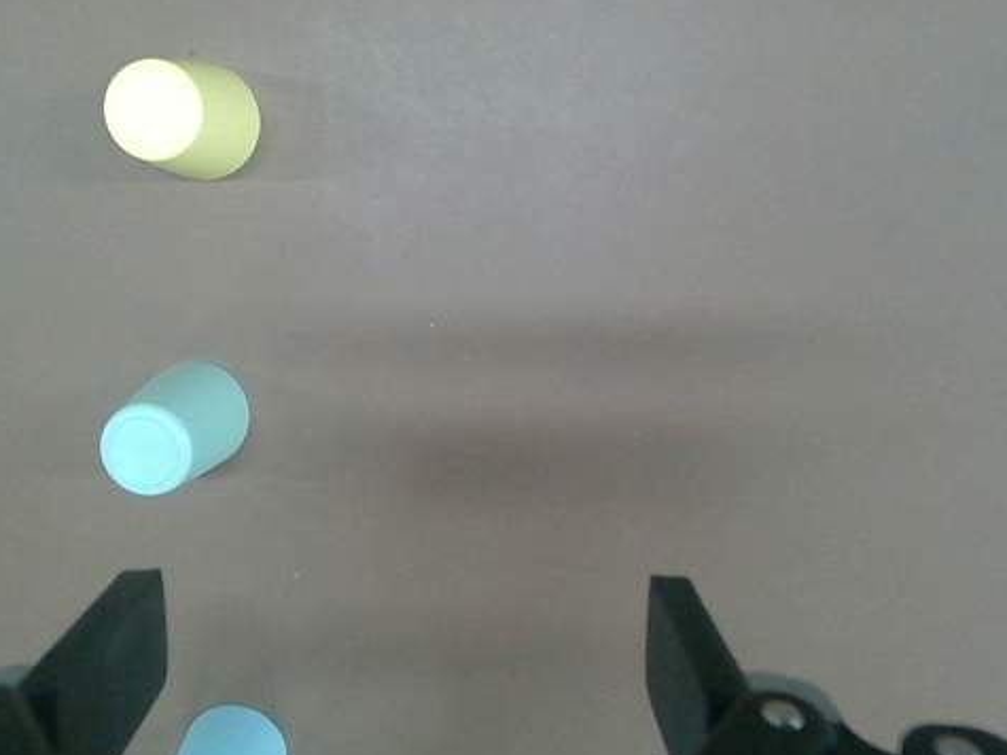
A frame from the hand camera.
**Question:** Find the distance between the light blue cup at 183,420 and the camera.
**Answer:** Around 48.2 centimetres.

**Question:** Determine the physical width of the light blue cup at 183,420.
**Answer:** Just about 6.2 centimetres.

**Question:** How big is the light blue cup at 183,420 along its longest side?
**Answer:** close to 10.1 centimetres

